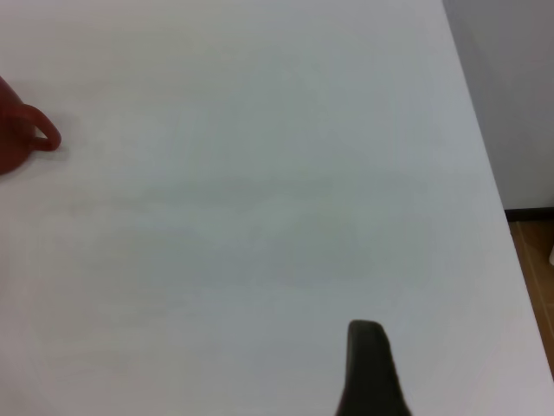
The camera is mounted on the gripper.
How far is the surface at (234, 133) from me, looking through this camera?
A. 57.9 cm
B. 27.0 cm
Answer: A
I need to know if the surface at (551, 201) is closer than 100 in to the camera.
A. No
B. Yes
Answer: B
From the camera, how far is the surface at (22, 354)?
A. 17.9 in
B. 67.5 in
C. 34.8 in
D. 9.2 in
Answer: A
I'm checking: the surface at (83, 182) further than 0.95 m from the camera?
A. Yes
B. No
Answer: B
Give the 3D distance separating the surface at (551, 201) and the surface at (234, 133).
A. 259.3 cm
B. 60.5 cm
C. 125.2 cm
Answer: C
